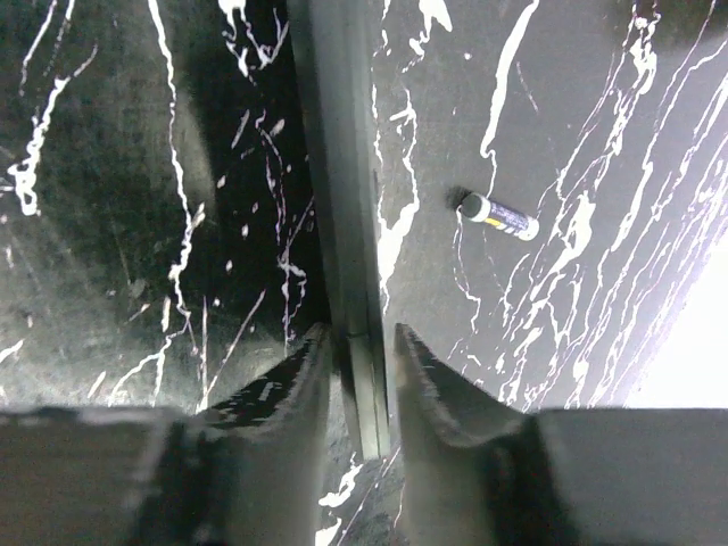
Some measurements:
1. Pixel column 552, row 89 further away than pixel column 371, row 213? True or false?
true
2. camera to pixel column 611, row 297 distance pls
296 millimetres
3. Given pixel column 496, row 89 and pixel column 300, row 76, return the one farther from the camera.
pixel column 496, row 89
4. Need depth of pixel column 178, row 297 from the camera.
116 millimetres
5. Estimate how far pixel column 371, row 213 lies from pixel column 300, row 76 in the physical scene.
38 millimetres
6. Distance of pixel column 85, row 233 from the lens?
96 millimetres
